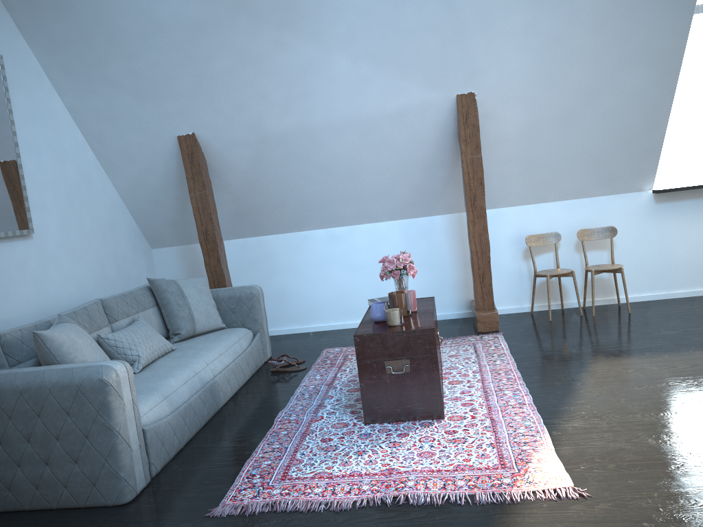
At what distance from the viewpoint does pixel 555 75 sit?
14.5 feet

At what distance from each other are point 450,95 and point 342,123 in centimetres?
86

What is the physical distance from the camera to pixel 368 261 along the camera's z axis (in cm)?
560

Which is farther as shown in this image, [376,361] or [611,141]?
[611,141]

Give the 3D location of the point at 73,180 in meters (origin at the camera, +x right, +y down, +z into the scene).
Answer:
(-2.15, -0.64, 4.71)

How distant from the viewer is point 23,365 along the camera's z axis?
3004mm

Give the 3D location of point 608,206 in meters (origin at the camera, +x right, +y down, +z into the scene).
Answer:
(2.22, -0.49, 5.26)

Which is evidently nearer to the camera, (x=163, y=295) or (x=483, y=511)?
(x=483, y=511)

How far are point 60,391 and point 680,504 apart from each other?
246 cm

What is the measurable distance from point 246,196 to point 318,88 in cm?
127

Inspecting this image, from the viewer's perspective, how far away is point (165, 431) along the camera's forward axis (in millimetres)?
3036

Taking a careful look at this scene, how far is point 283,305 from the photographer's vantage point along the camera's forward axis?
5.76 meters

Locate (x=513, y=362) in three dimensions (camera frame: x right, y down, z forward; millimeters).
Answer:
(1064, 650, 3990)

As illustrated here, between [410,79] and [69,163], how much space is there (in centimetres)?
268

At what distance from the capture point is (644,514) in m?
2.09

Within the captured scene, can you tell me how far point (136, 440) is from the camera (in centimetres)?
275

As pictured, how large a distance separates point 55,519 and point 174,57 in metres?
3.13

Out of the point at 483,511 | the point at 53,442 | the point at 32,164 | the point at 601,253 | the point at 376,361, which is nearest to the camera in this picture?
the point at 483,511

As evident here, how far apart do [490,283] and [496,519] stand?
2926 millimetres

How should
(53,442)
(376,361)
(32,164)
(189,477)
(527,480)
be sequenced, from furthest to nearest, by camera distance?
1. (32,164)
2. (376,361)
3. (189,477)
4. (53,442)
5. (527,480)

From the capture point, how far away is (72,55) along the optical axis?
4.39 m

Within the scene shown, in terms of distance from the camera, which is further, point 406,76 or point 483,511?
point 406,76

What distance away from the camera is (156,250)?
19.2 feet
